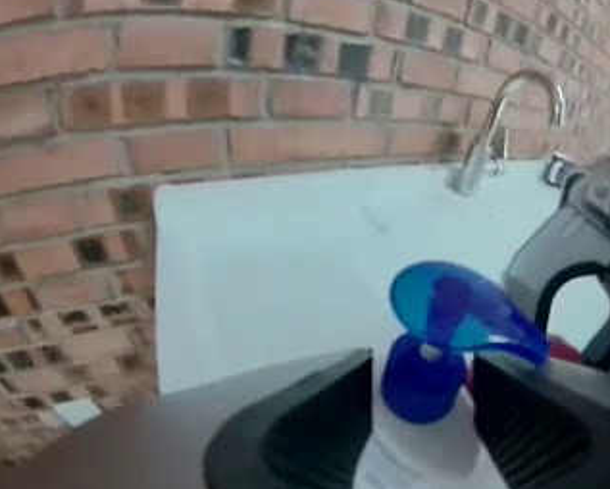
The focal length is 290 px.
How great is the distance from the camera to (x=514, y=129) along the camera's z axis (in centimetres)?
52.7

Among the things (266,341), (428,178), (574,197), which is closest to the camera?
(574,197)

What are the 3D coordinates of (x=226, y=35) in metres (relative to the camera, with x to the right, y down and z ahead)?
(-0.106, -0.231, 0.301)

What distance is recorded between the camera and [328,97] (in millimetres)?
379

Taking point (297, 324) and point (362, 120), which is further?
point (362, 120)

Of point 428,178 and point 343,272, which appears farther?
point 428,178

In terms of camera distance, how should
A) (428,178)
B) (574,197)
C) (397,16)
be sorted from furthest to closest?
(428,178) > (397,16) > (574,197)

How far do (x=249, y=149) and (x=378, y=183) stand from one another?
20.7cm

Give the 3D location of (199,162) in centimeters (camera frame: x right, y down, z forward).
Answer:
(-13.9, -10.1, 38.2)

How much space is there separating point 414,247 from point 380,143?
188 millimetres

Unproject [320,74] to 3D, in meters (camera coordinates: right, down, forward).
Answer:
(0.008, -0.224, 0.356)

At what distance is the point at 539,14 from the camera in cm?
35.4

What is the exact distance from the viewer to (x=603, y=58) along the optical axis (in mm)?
470

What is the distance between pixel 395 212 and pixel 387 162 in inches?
4.04

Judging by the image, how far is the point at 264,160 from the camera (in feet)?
1.340

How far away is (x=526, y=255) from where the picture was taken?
11.0 centimetres

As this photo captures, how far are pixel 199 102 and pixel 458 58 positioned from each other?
41.2 cm

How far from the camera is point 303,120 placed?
1.277 feet

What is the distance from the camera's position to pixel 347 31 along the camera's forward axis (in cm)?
32.9

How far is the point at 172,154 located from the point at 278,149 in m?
0.136

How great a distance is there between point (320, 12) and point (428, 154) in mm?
315

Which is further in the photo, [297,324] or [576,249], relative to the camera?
[297,324]

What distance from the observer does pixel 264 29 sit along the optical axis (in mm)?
307
